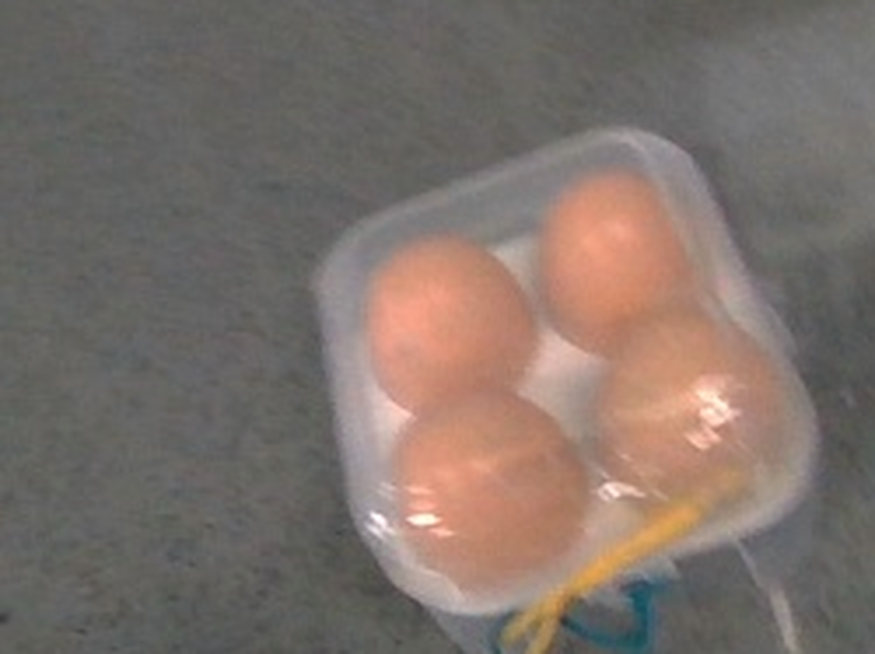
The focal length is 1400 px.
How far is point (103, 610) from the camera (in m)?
0.37
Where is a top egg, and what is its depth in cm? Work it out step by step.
Location: (614, 250)
Edges: (545, 300), (669, 209)
Size in the image = sqrt((669 - 545)^2 + (300 - 209)^2) = 154 px
True size: about 3.6 cm
Distance from the camera = focal length * true size / size in the image = 1400 * 3.6 / 154 = 32.7 cm
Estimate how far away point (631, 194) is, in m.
0.33
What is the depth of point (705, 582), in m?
0.31
